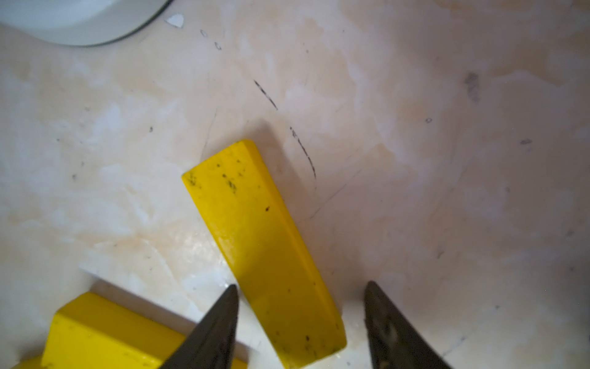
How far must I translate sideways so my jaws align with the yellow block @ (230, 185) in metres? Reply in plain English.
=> The off-center distance of the yellow block @ (230, 185) from the gripper centerline is 0.027 meters left.
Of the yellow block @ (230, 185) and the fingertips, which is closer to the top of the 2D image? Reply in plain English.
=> The yellow block @ (230, 185) is closer to the top edge than the fingertips.
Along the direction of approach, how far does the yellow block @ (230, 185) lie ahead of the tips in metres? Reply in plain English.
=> The forward distance from the fingertips along the tool axis to the yellow block @ (230, 185) is 0.013 meters.
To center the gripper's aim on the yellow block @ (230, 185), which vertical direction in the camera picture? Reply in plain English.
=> For the fingers to point right at the yellow block @ (230, 185), the wrist-cam view says move up.
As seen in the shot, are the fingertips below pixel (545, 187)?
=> Yes.
